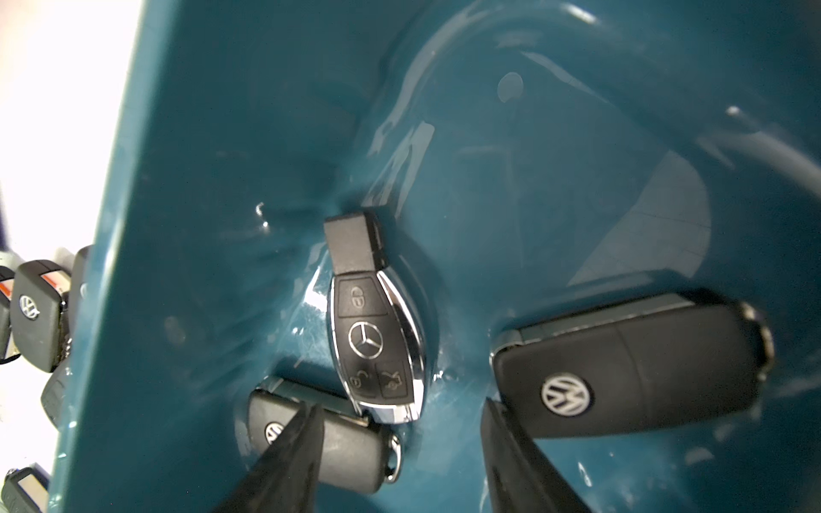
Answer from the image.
Which horizontal side of the robot's hand does the teal storage box at (178, 178) occupy in the photo?
left
Considering only the image's vertical axis, to reach the teal storage box at (178, 178), which way does the Mercedes-star car key at (373, 346) need to move?
up
The teal storage box at (178, 178) is where the Mercedes-star car key at (373, 346) needs to go. Does it have to move closer to the camera or farther from the camera?
closer
Relative to the Mercedes-star car key at (373, 346), tell me if the teal storage box at (178, 178) is right or left in the image.
left
